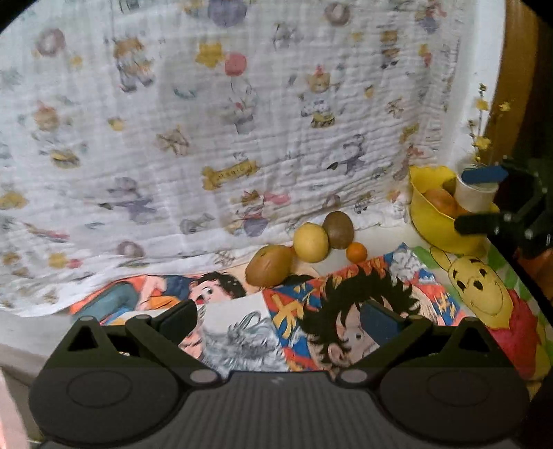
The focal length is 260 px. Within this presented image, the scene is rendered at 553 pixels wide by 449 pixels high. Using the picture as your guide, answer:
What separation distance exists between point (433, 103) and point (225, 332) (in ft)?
1.661

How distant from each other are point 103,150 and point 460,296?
53.9 cm

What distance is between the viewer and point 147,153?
239mm

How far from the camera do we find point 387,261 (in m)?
0.396

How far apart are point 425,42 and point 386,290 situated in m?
0.401

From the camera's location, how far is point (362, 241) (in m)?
0.442

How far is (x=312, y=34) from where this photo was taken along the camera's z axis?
0.217 m

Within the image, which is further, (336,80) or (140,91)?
(336,80)

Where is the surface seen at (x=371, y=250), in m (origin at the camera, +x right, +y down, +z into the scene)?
(0.161, 0.019, 0.424)

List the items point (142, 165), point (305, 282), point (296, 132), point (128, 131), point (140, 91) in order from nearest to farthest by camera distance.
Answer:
point (140, 91) < point (128, 131) < point (142, 165) < point (296, 132) < point (305, 282)

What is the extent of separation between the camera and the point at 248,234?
0.372m

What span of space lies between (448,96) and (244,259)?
0.485m

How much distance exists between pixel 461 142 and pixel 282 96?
1.492ft

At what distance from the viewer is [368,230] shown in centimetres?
46.1

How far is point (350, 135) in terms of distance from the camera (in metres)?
0.330

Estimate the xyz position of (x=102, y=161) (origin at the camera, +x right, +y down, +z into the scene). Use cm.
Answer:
(-19.2, -8.5, 22.1)

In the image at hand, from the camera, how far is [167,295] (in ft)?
1.067

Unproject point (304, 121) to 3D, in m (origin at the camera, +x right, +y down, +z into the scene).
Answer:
(0.033, -0.146, 0.291)

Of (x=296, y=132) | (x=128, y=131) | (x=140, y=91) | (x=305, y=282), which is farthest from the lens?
(x=305, y=282)

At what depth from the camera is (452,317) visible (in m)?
0.297

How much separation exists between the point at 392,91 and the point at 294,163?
0.187 metres

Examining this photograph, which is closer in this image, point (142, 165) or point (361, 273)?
point (142, 165)
